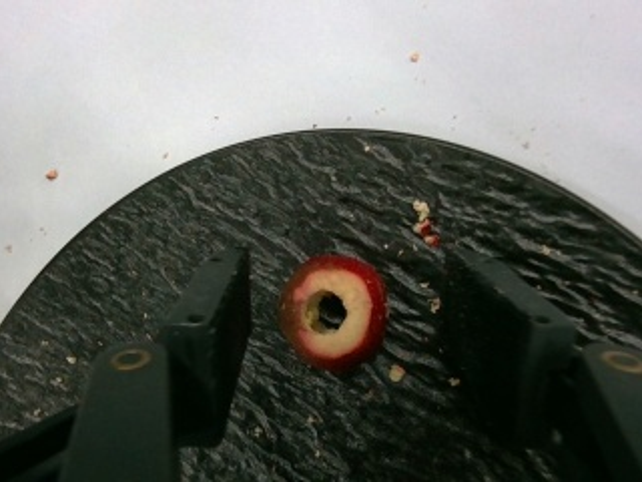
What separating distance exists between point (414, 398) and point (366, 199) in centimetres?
5.5

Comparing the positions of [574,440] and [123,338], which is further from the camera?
[123,338]

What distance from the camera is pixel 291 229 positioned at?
12.7cm

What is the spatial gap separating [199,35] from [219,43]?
11 millimetres

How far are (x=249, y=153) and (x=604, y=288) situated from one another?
9.9 centimetres

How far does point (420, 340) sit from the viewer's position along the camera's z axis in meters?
0.117

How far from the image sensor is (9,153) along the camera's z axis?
17.4 cm

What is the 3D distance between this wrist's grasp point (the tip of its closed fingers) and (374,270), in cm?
1.4

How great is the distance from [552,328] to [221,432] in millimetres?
55

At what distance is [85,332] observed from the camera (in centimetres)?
12.8

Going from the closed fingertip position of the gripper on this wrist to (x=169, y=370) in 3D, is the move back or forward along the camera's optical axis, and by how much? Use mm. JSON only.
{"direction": "back", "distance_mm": 50}

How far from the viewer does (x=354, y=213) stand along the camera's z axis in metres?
0.124

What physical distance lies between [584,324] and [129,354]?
10.2cm

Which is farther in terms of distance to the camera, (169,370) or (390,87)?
(390,87)

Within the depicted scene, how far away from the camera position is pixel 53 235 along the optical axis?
0.159 metres

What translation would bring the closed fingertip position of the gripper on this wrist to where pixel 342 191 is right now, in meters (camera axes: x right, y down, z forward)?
(0.001, -0.020, 0.012)

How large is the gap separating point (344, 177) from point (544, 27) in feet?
0.301

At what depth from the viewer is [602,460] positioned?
0.055 metres

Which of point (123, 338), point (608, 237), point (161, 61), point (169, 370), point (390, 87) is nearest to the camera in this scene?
point (169, 370)

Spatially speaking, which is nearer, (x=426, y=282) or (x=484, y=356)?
(x=484, y=356)

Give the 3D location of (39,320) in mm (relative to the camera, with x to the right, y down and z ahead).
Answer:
(-84, 24, 127)

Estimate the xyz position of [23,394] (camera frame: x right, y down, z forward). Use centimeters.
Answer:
(-8.7, 4.5, 12.3)

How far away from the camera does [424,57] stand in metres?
0.154

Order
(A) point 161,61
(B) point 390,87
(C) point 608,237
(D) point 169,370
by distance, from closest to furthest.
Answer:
(D) point 169,370 < (C) point 608,237 < (B) point 390,87 < (A) point 161,61

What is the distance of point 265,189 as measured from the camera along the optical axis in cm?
12.8

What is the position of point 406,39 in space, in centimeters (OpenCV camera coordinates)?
(3.1, -7.3, 15.7)

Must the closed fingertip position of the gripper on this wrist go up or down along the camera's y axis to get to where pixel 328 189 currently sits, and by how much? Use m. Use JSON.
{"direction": "up", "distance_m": 0.021}
